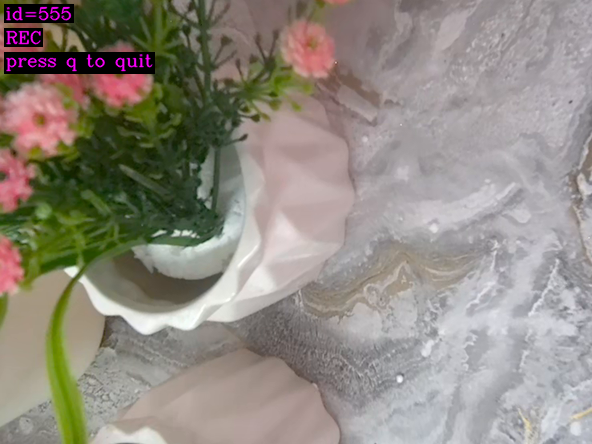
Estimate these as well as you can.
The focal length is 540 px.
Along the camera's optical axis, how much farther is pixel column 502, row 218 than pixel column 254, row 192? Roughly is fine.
Pixel column 502, row 218 is 45 mm farther back.
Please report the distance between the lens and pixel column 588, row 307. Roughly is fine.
Roughly 194 mm.
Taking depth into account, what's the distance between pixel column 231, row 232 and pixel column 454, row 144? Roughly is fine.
approx 94 mm
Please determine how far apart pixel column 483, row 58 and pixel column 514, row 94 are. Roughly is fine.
My estimate is 18 mm.
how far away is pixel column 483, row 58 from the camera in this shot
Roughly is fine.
Looks like 204 mm.
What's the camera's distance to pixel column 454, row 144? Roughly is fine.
Close to 211 mm.
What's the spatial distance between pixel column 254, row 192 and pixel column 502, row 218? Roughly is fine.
Roughly 103 mm in a straight line.
